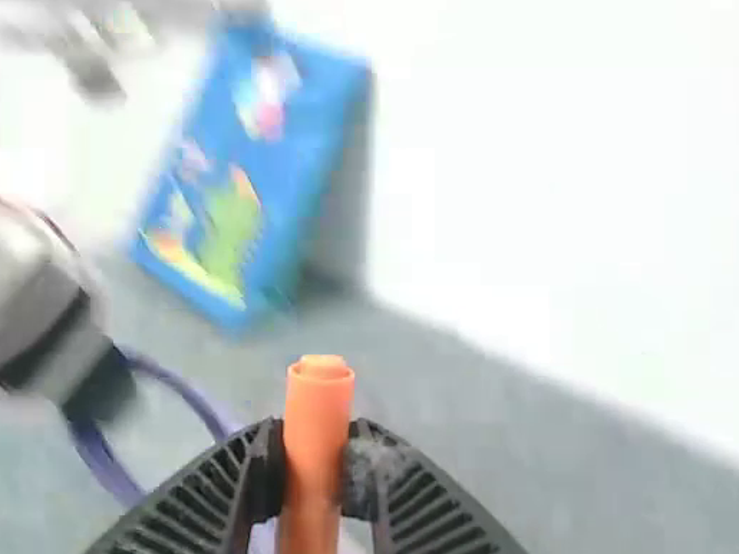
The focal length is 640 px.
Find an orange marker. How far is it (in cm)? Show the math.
Position in the image: (319, 388)
Edge pixels: (282, 502), (339, 507)
Span in the image = √((339 − 282)² + (507 − 502)²) = 57 px
Physical span ≈ 1.1 cm
Distance from the camera = focal length × physical span ÷ span in the image = 640 × 1.1 ÷ 57 = 12.4 cm
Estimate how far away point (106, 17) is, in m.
0.795
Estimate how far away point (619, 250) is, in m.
0.490
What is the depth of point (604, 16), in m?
0.443
